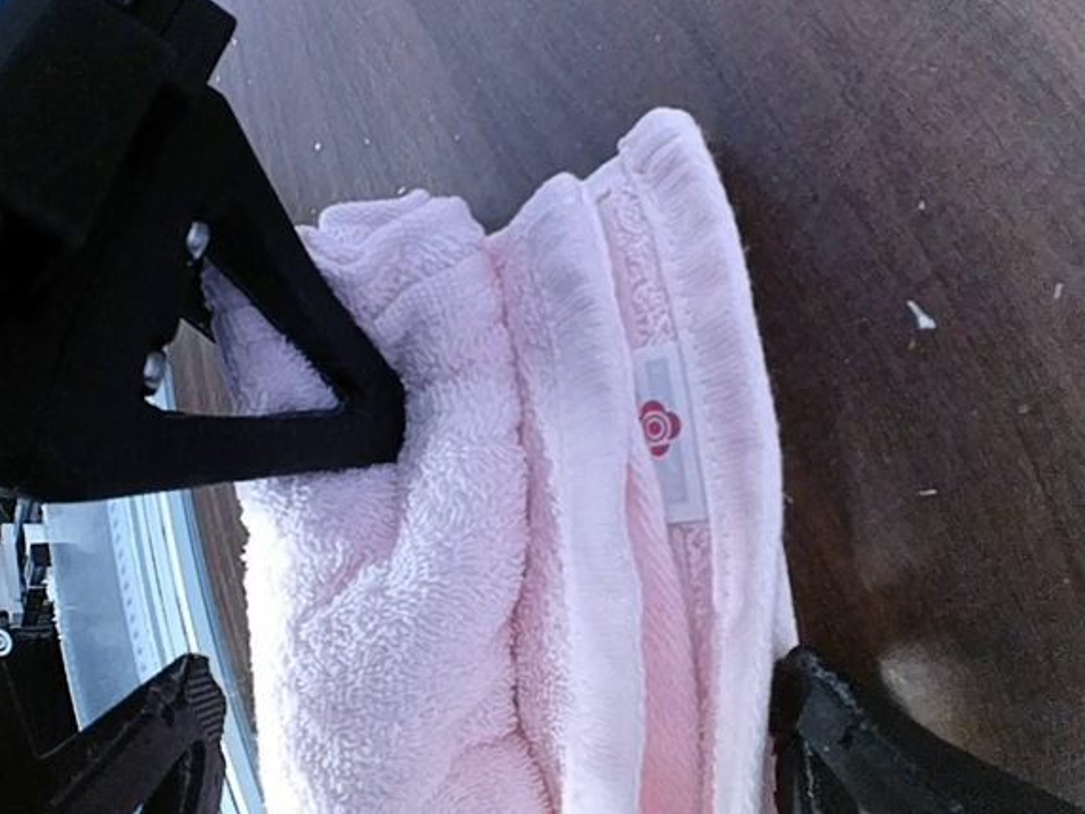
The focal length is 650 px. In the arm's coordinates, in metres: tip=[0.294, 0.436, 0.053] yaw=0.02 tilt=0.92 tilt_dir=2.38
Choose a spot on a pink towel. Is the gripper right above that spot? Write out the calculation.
Pink towel: at (530, 615)
Where the gripper would land: (537, 684)
Error right in the image ≈ -0.002 m
Error up in the image ≈ 0.012 m
Image right, in the arm's axes = (cos(yaw), sin(yaw)) = (cos(0.02), sin(0.02)) = (1.000, 0.020)
Image up, in the arm's axes = (-sin(yaw), cos(yaw)) = (-0.020, 1.000)
Move = error right × image right + error up × image up = -0.002 × (1.000, 0.020) + 0.012 × (-0.020, 1.000) = (-0.002, 0.012) m
Target = tip + move = (0.294, 0.436) + (-0.002, 0.012) = (0.292, 0.448) m
Distance to move = √((-0.002)² + 0.012²) = 0.012 m
Lined up (within 0.02 m)? 0.012 < 0.02, so yes
